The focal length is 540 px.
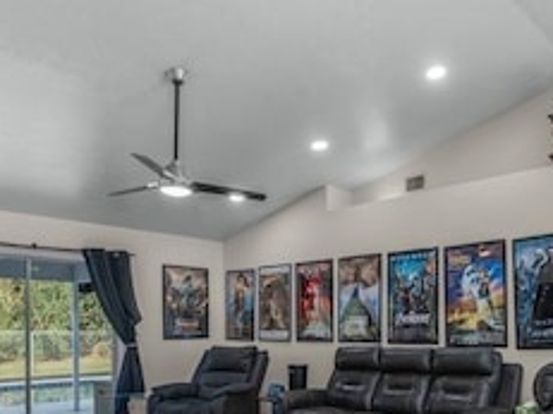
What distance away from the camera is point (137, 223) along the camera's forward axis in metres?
7.51

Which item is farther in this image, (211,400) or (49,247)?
(49,247)

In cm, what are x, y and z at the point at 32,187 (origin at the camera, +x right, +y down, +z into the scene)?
(-229, -6, 639)

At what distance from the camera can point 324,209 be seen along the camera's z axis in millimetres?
6816

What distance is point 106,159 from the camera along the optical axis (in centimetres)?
583

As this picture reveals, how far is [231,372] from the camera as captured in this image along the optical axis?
22.2ft

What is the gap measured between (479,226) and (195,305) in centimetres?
437

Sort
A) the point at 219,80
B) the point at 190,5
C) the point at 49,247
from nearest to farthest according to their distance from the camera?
the point at 190,5, the point at 219,80, the point at 49,247

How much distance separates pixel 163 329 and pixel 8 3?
4616 mm

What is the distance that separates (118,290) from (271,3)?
14.3 feet

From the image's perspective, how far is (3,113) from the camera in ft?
16.7

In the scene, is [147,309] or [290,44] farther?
[147,309]

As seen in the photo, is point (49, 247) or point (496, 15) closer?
point (496, 15)

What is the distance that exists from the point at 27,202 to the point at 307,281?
120 inches

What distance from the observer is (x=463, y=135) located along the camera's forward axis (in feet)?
19.0

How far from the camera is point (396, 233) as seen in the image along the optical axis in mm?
5890

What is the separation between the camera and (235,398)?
6.06m

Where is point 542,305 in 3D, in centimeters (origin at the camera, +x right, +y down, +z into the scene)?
(240, 87, 443)

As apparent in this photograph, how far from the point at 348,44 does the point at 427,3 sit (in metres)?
0.67

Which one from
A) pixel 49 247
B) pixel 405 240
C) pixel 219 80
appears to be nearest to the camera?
pixel 219 80

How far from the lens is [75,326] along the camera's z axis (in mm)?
7295

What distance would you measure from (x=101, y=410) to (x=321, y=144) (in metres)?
4.33

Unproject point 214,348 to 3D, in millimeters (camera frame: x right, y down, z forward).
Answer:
(-723, 1879, 7177)
